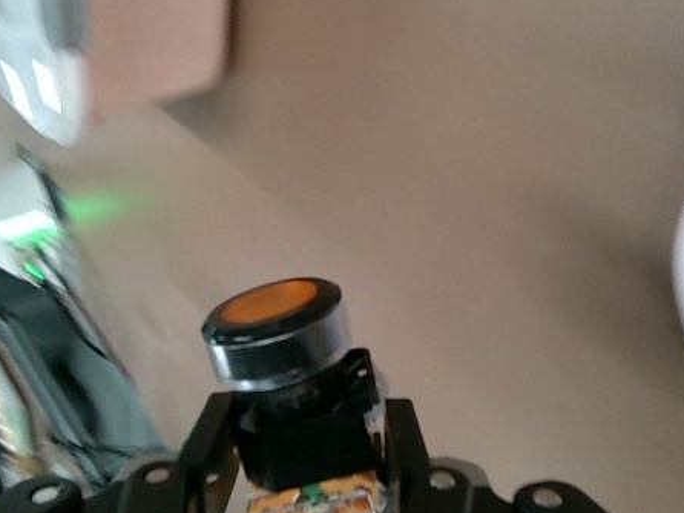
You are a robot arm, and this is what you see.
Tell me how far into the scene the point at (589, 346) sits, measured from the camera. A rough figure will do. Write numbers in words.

Three hundred thirty millimetres

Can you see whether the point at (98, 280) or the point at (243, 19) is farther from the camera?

The point at (98, 280)

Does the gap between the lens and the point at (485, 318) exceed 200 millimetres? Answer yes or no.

Yes

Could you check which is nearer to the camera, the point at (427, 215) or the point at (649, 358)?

The point at (649, 358)

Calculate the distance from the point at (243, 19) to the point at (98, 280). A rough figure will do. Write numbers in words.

Six hundred three millimetres

